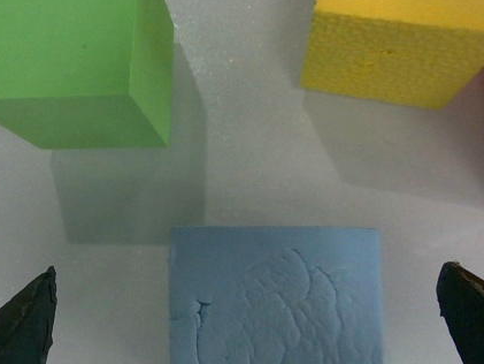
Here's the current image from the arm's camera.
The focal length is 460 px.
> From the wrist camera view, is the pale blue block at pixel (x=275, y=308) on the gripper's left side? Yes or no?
no
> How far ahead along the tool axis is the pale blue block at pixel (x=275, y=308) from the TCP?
about 1.4cm
